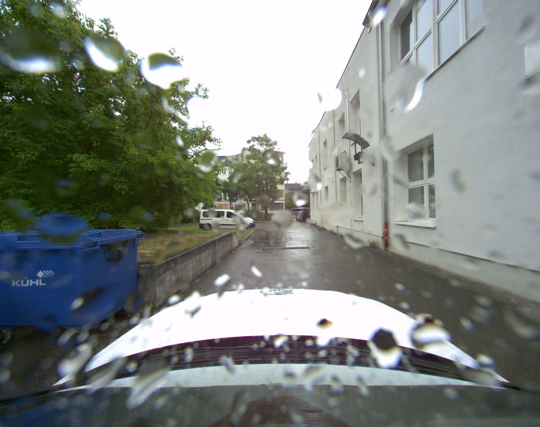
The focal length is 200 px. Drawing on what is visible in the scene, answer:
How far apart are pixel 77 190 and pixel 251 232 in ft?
31.6

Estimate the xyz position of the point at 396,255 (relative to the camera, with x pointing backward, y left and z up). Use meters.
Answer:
(-6.58, -4.00, -1.37)

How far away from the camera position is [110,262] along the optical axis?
2565 millimetres

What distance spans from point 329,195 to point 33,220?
13.9m

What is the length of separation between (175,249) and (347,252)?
5761 millimetres

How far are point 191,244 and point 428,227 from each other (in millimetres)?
6082

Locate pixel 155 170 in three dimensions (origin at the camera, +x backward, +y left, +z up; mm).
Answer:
(-7093, 4134, 1433)

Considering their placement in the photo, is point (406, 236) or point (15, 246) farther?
point (406, 236)

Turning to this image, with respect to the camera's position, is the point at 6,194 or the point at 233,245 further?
the point at 233,245

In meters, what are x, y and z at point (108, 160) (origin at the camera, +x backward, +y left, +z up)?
(-5.91, 4.82, 1.50)

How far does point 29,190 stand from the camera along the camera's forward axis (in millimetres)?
5059

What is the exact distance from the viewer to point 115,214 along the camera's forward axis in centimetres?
632

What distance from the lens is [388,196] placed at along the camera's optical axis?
23.2ft

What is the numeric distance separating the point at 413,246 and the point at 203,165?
335 inches

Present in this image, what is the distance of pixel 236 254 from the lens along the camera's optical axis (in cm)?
767

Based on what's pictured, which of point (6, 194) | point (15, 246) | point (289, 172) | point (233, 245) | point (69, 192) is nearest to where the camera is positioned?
point (15, 246)

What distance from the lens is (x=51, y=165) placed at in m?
5.76

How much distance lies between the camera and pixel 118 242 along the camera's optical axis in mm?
2601

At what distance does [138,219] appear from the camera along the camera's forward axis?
6.42 meters

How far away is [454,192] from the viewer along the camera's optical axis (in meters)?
4.40

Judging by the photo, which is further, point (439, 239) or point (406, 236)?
point (406, 236)

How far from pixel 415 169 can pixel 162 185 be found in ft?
27.2

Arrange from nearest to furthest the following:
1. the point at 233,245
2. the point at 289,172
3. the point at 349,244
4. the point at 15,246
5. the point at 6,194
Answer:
the point at 15,246
the point at 6,194
the point at 233,245
the point at 349,244
the point at 289,172
